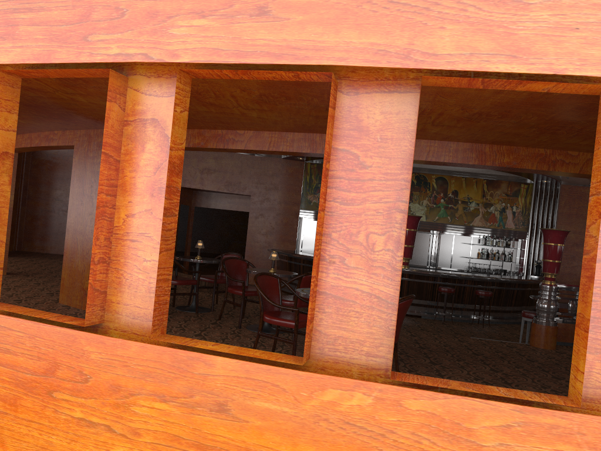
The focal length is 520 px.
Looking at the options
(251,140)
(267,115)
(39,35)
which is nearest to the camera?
(39,35)

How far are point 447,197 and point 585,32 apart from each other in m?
12.4

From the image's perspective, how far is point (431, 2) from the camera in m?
2.39

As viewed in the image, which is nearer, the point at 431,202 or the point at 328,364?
the point at 328,364

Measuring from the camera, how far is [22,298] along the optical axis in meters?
6.83

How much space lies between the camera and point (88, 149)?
655 cm

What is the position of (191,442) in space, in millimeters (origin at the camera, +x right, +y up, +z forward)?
(-553, -1059, 2628)

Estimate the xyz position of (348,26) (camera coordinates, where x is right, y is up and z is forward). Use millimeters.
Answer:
(229, 973, 2459)

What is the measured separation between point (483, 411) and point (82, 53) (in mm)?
2757

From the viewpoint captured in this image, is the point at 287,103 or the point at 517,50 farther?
the point at 287,103

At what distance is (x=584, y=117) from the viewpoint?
363cm

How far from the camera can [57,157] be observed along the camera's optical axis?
520 inches

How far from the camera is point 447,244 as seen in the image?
1454 cm

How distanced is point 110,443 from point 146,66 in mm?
2087

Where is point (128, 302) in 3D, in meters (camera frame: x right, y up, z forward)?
(-0.99, -0.40, 3.00)

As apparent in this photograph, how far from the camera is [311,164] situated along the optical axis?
14604mm

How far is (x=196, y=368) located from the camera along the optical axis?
8.62 feet

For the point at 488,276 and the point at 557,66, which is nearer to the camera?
the point at 557,66

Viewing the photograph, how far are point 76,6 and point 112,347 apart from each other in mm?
1893

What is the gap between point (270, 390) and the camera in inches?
99.3

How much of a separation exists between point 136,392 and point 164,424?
0.73 feet

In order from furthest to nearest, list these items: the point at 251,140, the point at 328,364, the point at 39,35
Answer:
the point at 251,140
the point at 39,35
the point at 328,364

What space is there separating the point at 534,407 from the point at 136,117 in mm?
2546
